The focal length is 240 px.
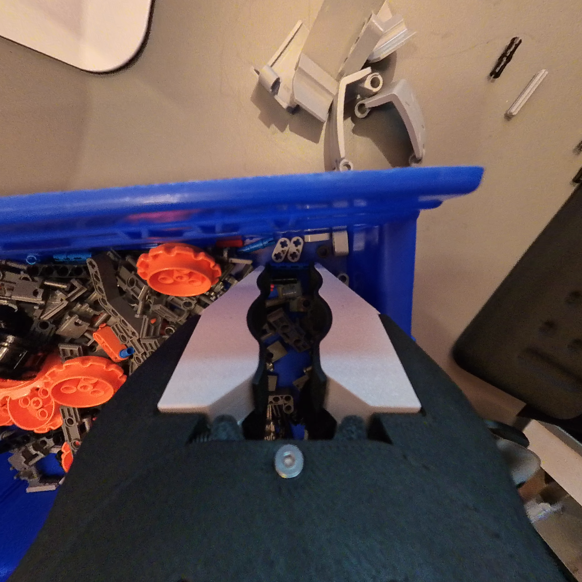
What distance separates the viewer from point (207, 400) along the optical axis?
0.210 ft

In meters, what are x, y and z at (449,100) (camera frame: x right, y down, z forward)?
(0.087, -0.105, 0.135)

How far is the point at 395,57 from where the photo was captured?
0.129 m

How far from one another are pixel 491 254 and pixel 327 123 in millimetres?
132

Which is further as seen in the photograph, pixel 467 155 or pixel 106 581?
pixel 467 155

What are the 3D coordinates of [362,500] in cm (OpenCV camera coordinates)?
(1.3, 3.8, 4.4)

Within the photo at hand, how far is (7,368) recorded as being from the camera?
12.2 cm

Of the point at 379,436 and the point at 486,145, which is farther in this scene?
the point at 486,145

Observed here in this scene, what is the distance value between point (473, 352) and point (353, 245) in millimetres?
110

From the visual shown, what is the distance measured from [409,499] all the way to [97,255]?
0.160 metres

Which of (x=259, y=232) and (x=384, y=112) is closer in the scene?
(x=259, y=232)

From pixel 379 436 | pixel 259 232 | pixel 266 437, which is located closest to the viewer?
pixel 379 436

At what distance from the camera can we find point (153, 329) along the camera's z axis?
145 mm

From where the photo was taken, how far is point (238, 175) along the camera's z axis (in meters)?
0.143

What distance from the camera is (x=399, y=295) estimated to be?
0.361 feet

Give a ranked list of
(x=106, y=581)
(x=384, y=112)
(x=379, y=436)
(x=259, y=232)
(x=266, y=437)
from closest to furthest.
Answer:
(x=106, y=581)
(x=379, y=436)
(x=259, y=232)
(x=384, y=112)
(x=266, y=437)

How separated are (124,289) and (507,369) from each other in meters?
0.239

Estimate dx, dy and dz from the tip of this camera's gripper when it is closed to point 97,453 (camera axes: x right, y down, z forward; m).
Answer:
(-0.043, 0.051, -0.098)

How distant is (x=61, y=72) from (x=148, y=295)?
123 mm

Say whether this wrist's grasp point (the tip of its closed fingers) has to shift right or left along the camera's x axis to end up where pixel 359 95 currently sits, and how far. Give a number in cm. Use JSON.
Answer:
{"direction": "right", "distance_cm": 3.6}

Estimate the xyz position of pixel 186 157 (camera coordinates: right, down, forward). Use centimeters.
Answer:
(-6.0, -7.6, 14.0)

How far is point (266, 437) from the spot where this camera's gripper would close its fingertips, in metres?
0.125

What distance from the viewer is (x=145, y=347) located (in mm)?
147

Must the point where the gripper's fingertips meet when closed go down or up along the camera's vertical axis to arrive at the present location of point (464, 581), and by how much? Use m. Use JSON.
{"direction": "down", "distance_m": 0.058}

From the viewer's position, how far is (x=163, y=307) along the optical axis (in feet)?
0.456

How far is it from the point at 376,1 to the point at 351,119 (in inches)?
1.70

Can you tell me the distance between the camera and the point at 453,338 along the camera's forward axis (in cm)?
17.3
